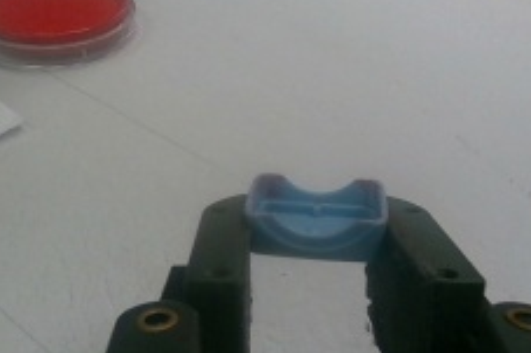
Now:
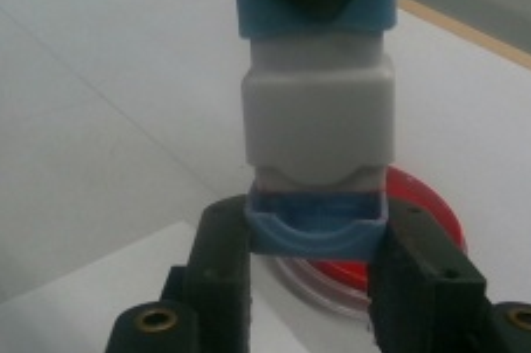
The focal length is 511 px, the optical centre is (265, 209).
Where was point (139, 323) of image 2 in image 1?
on the gripper
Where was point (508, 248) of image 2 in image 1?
[190, 22]
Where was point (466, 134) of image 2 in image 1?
out of view
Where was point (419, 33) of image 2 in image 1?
out of view
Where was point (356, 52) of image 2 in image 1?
out of view
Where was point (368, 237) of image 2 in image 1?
on the gripper
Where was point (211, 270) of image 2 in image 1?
on the gripper
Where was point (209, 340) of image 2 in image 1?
on the gripper
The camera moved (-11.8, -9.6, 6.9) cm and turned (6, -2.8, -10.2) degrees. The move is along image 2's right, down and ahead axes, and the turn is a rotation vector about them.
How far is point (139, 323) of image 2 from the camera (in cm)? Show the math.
In image 1: it moves with the camera, so can't triangulate
Estimated depth ≈ 6.7 cm
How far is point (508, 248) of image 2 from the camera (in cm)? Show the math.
In image 1: (190, 22)
Lens distortion: small
Corrected for the turn = (190, 22) rotated by (-6, 2.8, 10.2) degrees = (246, 73)
Shift in x = 246 − 508 = -262 px
Pixels from centre = 246 − 265 = -19 px
Depth = (focal length × move right − pixels from centre × move ahead) / shift = (511 × (-11.8) − (-19) × 6.9) / (-262) = (-6029.8 − (-131.1)) / (-262) = -5898.7 / (-262) = 22.5 cm
